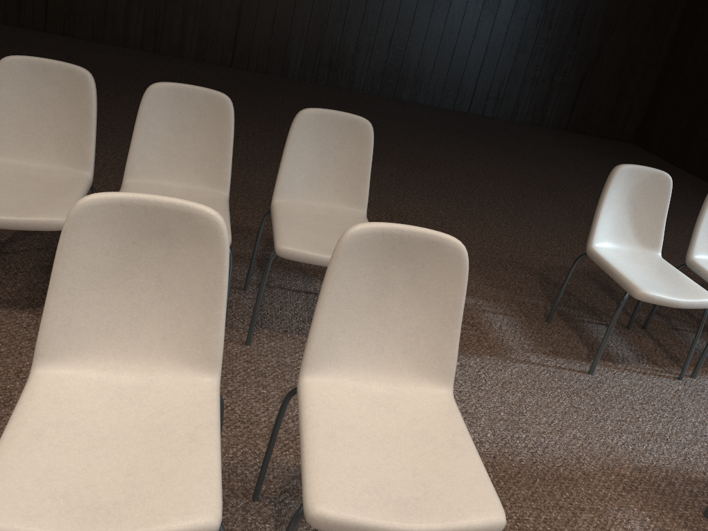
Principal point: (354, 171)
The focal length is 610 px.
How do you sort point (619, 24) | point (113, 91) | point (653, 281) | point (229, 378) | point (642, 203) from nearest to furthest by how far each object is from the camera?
1. point (229, 378)
2. point (653, 281)
3. point (642, 203)
4. point (113, 91)
5. point (619, 24)

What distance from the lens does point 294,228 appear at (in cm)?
245

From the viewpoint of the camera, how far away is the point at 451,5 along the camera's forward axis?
7699 mm

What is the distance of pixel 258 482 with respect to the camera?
68.3 inches

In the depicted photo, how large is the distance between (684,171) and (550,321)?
566cm

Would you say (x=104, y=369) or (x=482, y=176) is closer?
(x=104, y=369)

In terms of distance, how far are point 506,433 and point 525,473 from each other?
0.60 ft

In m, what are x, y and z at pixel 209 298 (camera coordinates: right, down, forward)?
(-0.36, 0.31, 1.49)

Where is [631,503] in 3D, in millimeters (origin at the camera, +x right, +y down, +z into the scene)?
(957, 1144, 2090)

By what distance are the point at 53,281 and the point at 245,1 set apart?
6337 millimetres

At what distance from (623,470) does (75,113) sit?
8.26ft

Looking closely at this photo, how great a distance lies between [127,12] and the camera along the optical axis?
709cm

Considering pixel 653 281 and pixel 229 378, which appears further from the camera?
pixel 653 281

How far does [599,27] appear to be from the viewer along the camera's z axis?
8143mm

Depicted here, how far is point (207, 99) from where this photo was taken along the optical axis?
2523 mm

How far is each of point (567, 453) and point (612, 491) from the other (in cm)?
18

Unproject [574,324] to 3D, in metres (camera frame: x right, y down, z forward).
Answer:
(1.17, 0.81, 3.22)

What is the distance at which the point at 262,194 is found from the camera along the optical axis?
3.93m

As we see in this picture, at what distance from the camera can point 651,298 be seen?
2645mm

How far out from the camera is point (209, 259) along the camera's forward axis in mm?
1471

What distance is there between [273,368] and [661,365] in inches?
77.9

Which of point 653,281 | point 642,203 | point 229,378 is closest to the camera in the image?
point 229,378

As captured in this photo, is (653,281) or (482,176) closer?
(653,281)
